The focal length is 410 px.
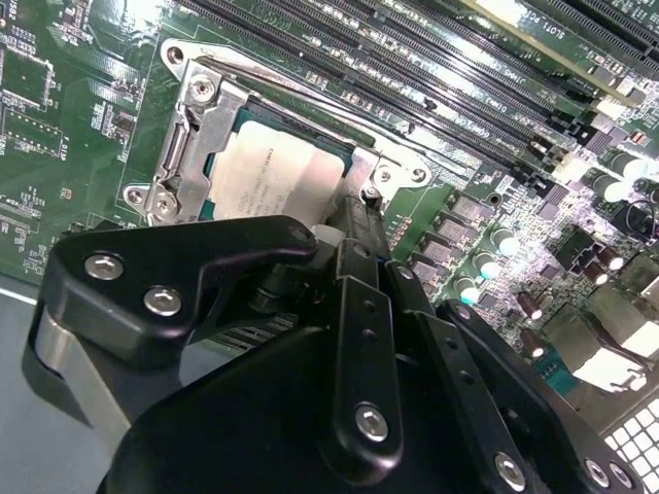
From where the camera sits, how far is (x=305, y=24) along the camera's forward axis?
0.130m

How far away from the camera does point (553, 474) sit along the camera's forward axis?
0.081 meters

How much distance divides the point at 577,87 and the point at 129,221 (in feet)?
0.571

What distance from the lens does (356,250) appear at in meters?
0.122

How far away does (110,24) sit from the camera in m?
0.132

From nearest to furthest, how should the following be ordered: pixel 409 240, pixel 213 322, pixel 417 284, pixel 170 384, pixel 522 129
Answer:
pixel 170 384, pixel 213 322, pixel 417 284, pixel 522 129, pixel 409 240

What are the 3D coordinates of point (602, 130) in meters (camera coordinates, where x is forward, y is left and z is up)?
(0.130, -0.089, 0.037)

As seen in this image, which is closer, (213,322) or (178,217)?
(213,322)

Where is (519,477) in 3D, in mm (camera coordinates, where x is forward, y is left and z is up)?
(65, -31, -38)

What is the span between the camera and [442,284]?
7.09 inches

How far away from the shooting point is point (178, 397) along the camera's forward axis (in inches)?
2.42

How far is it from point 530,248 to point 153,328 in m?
0.155

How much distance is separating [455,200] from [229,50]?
9.7 cm

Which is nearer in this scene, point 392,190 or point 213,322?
point 213,322

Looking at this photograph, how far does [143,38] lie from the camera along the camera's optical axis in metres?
0.134

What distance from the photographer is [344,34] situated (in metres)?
0.131

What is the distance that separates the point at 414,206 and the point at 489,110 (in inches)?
1.72

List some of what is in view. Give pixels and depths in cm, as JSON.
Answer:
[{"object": "cpu", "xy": [269, 172], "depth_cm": 14.7}]
